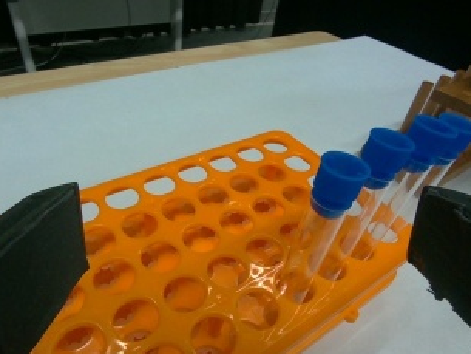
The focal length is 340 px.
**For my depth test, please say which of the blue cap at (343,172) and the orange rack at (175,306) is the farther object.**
The orange rack.

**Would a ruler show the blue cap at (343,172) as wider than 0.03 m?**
No.

